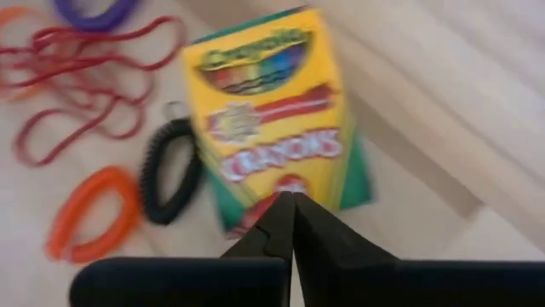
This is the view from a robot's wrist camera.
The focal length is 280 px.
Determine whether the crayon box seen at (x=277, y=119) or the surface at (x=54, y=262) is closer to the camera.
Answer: Should be the crayon box seen at (x=277, y=119).
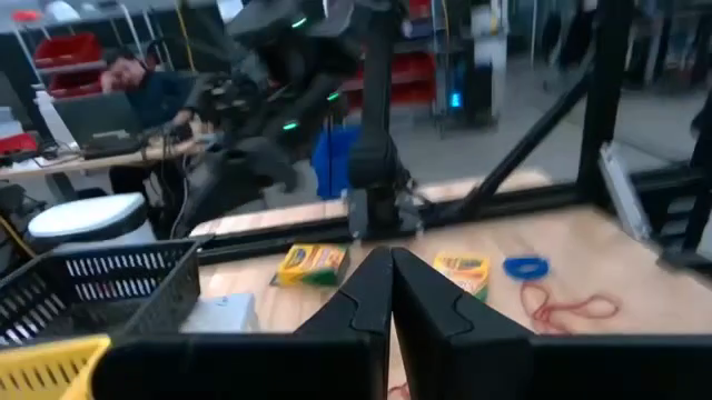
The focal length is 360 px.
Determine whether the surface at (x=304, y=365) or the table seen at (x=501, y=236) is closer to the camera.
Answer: Should be the surface at (x=304, y=365).
